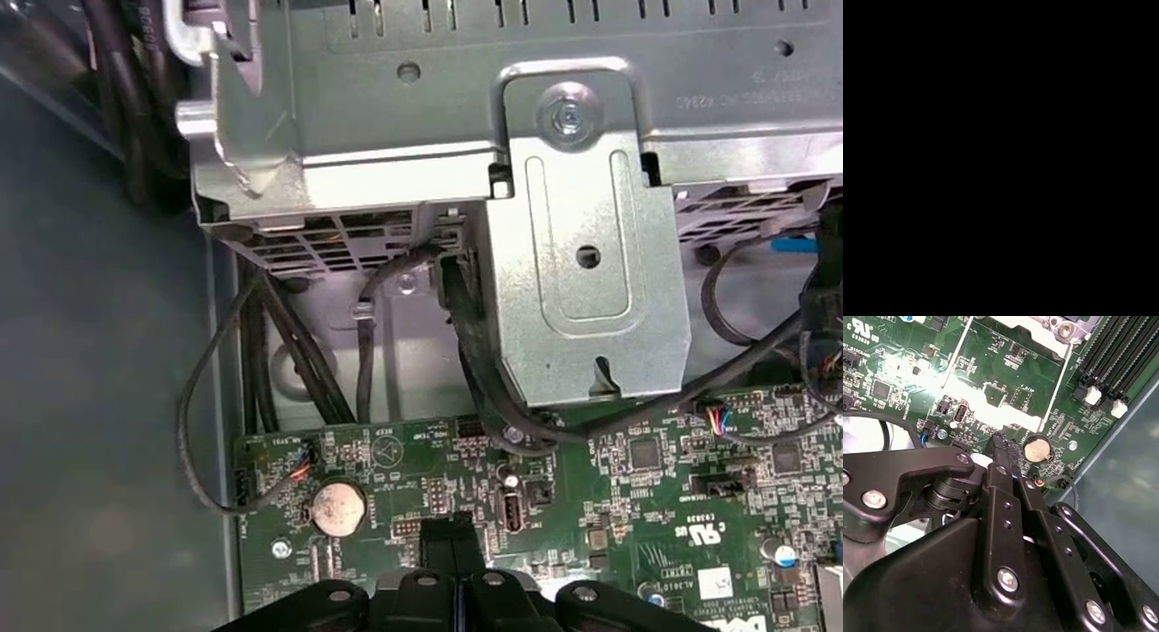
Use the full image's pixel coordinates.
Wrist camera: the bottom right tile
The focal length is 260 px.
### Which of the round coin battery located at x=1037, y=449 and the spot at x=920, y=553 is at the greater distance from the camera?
It would be the round coin battery located at x=1037, y=449.

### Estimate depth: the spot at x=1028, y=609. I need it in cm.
Approximately 6.7 cm.

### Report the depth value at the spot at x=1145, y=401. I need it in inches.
The spot at x=1145, y=401 sits about 7.1 in away.

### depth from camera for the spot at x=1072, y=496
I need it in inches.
It's roughly 8.5 in from the lens.

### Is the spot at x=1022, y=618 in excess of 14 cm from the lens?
No

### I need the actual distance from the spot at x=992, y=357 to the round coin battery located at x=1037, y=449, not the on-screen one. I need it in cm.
Around 7.4 cm.

